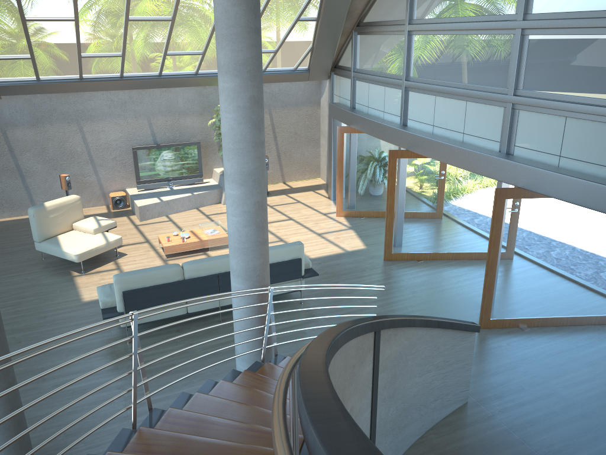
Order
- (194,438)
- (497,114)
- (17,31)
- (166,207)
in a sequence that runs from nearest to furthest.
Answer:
(194,438) < (497,114) < (17,31) < (166,207)

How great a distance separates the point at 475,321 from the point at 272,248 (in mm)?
3011

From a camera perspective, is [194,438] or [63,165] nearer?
[194,438]

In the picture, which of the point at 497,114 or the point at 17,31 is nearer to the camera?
the point at 497,114

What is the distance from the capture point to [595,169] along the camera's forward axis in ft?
19.0

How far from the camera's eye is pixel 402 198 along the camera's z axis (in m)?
8.91

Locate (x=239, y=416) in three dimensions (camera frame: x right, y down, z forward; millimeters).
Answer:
(-441, 1319, 3673)

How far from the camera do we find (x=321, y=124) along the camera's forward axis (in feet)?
46.0

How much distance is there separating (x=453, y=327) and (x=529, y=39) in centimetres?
370

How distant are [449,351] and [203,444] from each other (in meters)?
2.92

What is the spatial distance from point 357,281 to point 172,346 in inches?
125

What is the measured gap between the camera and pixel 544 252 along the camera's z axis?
22.2 ft

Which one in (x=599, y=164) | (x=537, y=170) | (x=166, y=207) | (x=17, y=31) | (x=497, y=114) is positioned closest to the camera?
(x=599, y=164)

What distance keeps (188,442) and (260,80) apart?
9.33 feet

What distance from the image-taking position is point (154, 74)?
1082 centimetres

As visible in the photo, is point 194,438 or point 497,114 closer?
point 194,438

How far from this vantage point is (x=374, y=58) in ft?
32.8

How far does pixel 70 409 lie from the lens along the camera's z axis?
5662mm

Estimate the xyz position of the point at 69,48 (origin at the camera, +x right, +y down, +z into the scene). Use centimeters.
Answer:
(-409, -313, 920)

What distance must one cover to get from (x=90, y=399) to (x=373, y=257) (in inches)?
208

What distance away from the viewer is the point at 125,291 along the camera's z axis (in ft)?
21.9

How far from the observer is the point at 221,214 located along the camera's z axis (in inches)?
464

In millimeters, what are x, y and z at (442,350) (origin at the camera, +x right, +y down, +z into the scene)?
(1349, 1188, 5078)
